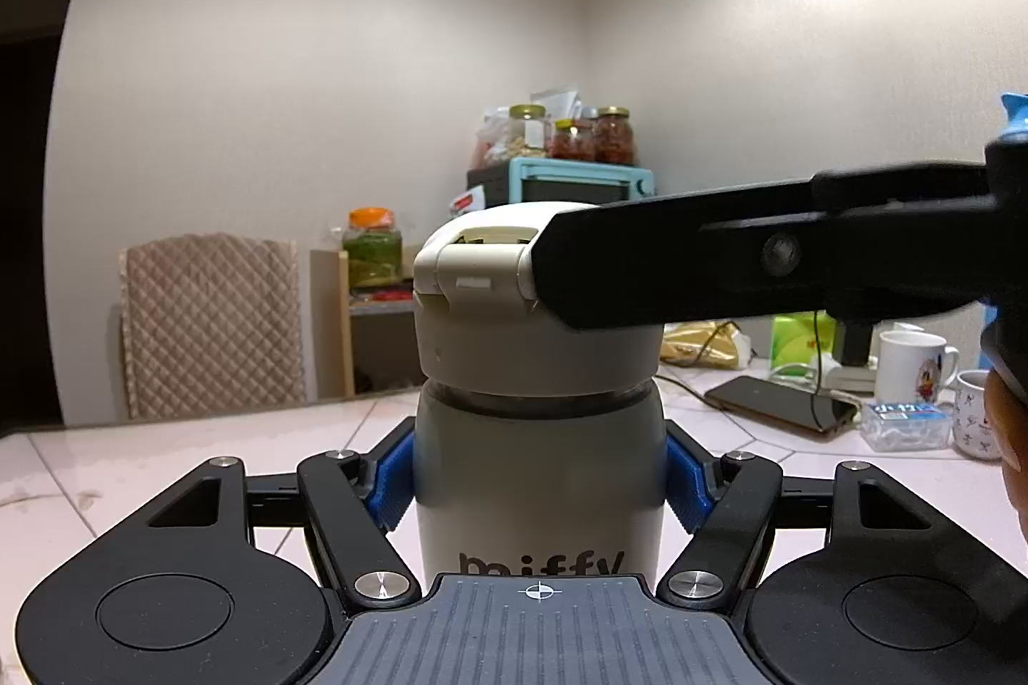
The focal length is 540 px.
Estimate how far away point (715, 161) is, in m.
1.270
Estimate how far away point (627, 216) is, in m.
0.087
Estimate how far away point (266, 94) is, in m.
1.140
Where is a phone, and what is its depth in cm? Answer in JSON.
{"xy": [811, 411], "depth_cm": 47.7}
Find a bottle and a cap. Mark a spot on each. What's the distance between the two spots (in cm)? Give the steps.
Bottle: at (538, 431), depth ≈ 9.8 cm
Cap: at (487, 337), depth ≈ 9.8 cm
Difference in the image plane ≈ 2.0 cm
Depth difference = 9.8 - 9.8 = 0.0 cm
Straight-line distance = sqrt(difference in the image plane^2 + depth difference^2) = sqrt(2.0^2 + 0.0^2) = 2.0 cm
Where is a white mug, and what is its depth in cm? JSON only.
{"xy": [918, 364], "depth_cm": 44.7}
